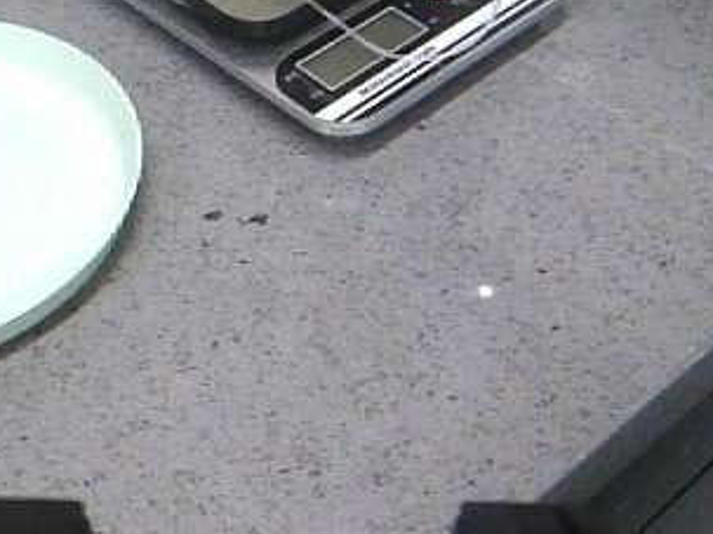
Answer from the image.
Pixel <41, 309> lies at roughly 37.6 cm from the camera.
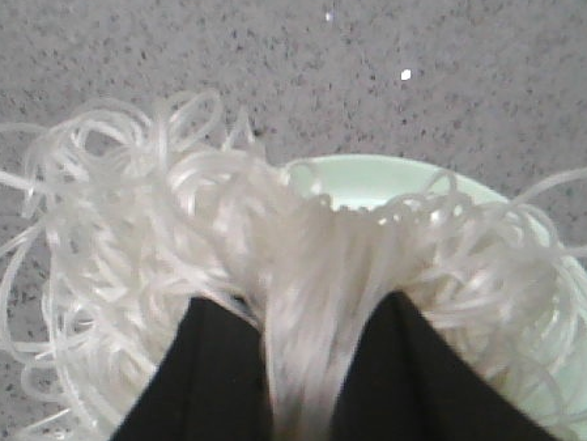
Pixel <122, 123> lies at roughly 19.1 cm from the camera.
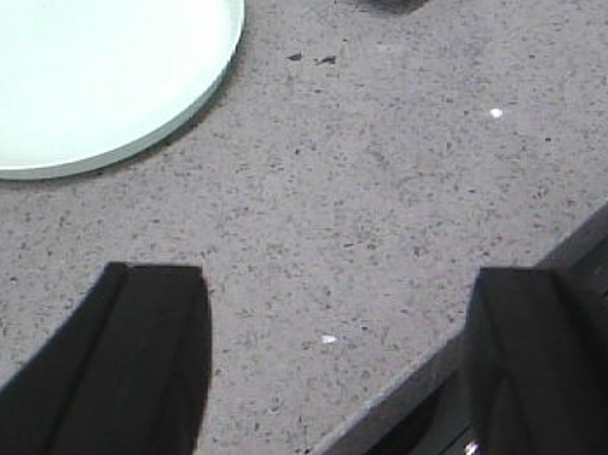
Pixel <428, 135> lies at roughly 38.9 cm from the camera.
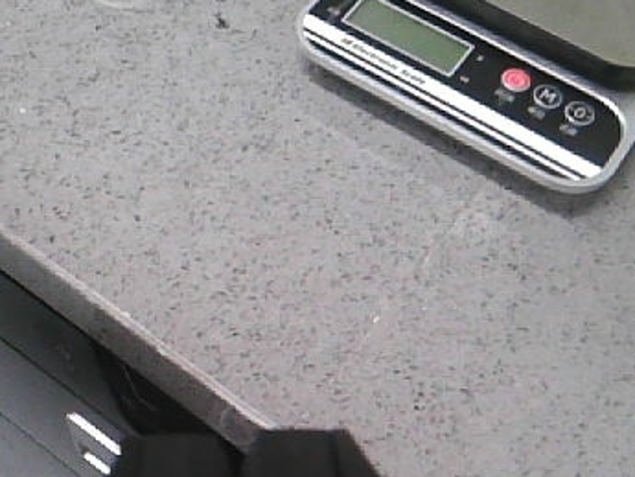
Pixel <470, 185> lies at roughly 39.1 cm from the camera.
